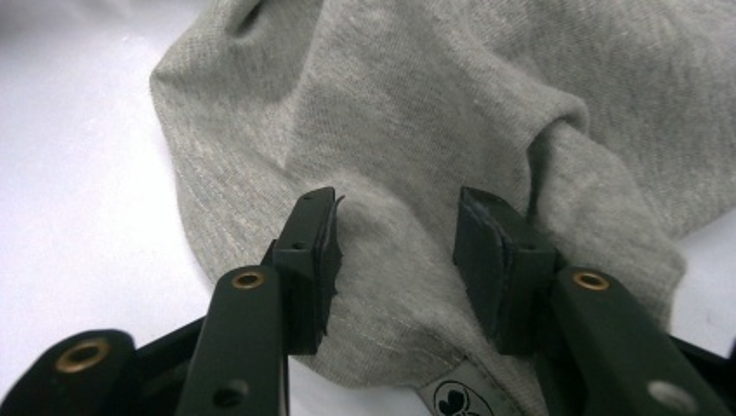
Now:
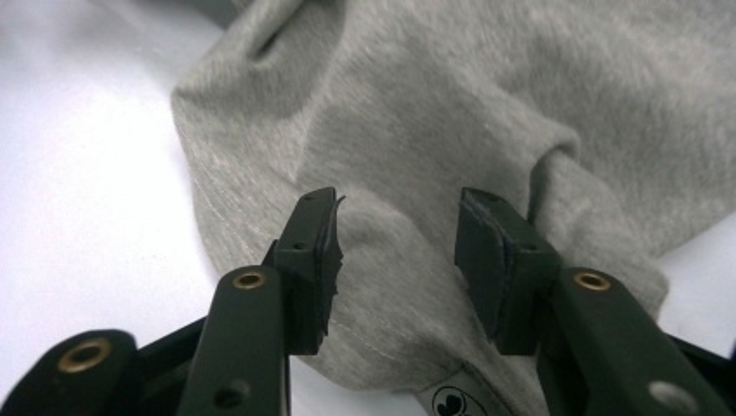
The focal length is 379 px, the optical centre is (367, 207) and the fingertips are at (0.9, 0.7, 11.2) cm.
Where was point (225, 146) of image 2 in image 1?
[209, 132]
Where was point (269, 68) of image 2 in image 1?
[252, 44]
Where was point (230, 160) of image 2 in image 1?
[213, 146]
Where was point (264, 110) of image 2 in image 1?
[251, 92]
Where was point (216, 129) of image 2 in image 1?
[198, 113]
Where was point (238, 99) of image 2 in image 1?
[221, 81]
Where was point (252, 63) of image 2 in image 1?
[233, 39]
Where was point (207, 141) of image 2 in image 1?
[189, 126]
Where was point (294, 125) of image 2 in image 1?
[283, 109]
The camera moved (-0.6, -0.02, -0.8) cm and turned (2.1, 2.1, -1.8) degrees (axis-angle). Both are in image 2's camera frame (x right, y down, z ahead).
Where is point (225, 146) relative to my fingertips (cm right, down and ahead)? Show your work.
Match in image 1: (209, 132)
Lens distortion: small
Corrected for the turn = (209, 132) rotated by (-2.1, -2.1, 1.8) degrees = (196, 140)
Disparity in x = 196 − 225 = -29 px
Pixels from centre = 196 − 367 = -171 px
Depth = (focal length × move right − pixels from centre × move ahead) / disparity = (379 × (-0.6) − (-171) × (-0.8)) / (-29) = (-227.4 − 136.8) / (-29) = -364.2 / (-29) = 12.6 cm
Right of the camera = (x − centre x) × depth / focal length = (225 − 367) × 12.6 / 379 = -4.7 cm
Down from the camera = (y − centre y) × depth / focal length = (146 − 207) × 12.6 / 379 = -2.0 cm
From the fingertips = (right, down, depth) − fingertips = (-4.7, -2.0, 12.6) − (0.9, 0.7, 11.2) = (-5.6, -2.7, 1.4) cm
Would closing now pinch that exact spot? no
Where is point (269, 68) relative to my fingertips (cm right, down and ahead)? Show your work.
Match in image 1: (252, 44)
Lens distortion: small
Corrected for the turn = (252, 44) rotated by (-2.1, -2.1, 1.8) degrees = (244, 55)
Disparity in x = 244 − 269 = -25 px
Pixels from centre = 244 − 367 = -123 px
Depth = (focal length × move right − pixels from centre × move ahead) / disparity = (379 × (-0.6) − (-123) × (-0.8)) / (-25) = (-227.4 − 98.4) / (-25) = -325.8 / (-25) = 13.0 cm
Right of the camera = (x − centre x) × depth / focal length = (269 − 367) × 13.0 / 379 = -3.4 cm
Down from the camera = (y − centre y) × depth / focal length = (68 − 207) × 13.0 / 379 = -4.8 cm
From the fingertips = (right, down, depth) − fingertips = (-3.4, -4.8, 13.0) − (0.9, 0.7, 11.2) = (-4.3, -5.5, 1.8) cm
Would closing now pinch that exact spot? no
